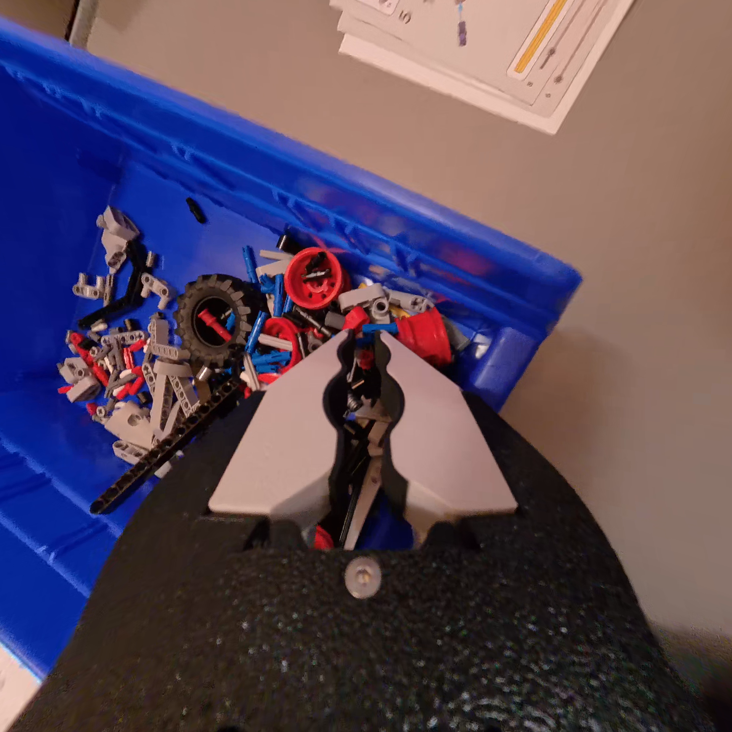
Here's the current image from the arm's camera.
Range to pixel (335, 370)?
~10.5 centimeters
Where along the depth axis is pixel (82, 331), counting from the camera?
~23.3 centimeters
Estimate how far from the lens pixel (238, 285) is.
~17.2 centimeters
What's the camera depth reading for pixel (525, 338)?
~11.5 centimeters
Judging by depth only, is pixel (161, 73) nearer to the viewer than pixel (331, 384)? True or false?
false
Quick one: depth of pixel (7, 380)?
~21.5 centimeters
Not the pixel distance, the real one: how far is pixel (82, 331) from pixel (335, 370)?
~24.2 centimeters
